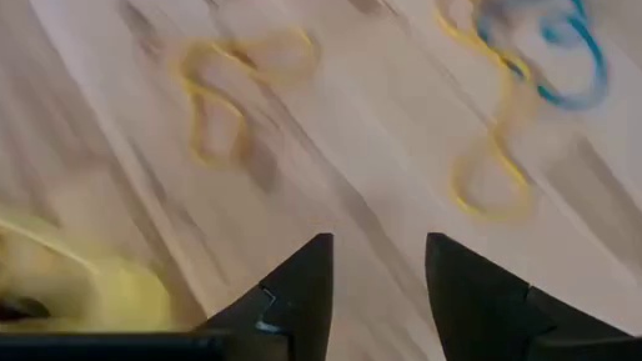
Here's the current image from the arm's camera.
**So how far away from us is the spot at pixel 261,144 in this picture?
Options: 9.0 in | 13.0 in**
9.0 in

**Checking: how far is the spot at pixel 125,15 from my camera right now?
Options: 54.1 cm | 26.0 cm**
26.0 cm

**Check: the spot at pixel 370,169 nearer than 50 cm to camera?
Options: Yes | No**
Yes

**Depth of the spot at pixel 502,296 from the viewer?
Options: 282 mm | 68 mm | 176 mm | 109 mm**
68 mm

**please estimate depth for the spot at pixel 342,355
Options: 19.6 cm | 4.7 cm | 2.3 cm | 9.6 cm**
19.6 cm

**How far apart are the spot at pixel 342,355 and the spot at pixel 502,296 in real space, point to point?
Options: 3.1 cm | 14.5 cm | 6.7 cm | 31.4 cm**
14.5 cm

